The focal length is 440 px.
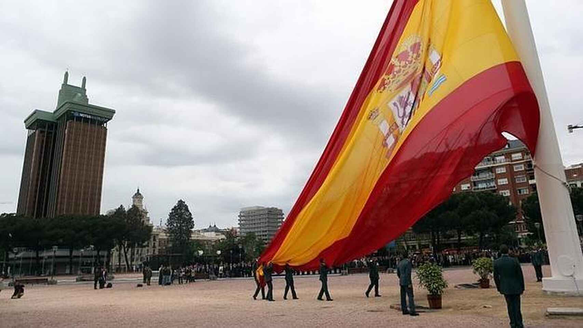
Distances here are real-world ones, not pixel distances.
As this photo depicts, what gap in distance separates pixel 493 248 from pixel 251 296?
49066 mm

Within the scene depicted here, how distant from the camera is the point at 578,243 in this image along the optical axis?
42.4 feet

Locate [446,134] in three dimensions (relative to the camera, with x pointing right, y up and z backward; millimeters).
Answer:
(3719, 700, -10648)

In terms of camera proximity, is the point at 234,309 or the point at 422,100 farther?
the point at 234,309

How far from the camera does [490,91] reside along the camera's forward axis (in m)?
10.6

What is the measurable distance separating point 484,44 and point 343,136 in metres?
4.98

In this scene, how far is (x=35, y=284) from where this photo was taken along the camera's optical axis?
4569cm

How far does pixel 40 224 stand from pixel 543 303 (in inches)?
2957

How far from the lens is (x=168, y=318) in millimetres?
13383

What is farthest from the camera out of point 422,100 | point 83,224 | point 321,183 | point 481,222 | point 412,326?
point 83,224

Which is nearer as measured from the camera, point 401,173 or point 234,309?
point 401,173

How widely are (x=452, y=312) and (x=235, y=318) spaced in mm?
5951

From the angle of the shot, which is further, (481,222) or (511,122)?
(481,222)

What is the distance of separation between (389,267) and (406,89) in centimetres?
3011

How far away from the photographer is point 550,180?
13352 millimetres

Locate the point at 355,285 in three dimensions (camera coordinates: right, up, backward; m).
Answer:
(3.55, -6.75, -24.64)

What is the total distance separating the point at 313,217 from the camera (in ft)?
45.4

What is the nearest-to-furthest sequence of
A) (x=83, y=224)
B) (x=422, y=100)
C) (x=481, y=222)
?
(x=422, y=100), (x=481, y=222), (x=83, y=224)

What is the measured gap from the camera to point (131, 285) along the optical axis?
124 ft

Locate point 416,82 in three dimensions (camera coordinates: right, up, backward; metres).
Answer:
(3.53, 2.29, -12.53)

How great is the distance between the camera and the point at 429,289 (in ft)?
41.7

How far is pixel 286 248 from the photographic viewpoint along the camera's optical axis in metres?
15.3

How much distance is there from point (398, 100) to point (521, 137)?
3381 millimetres
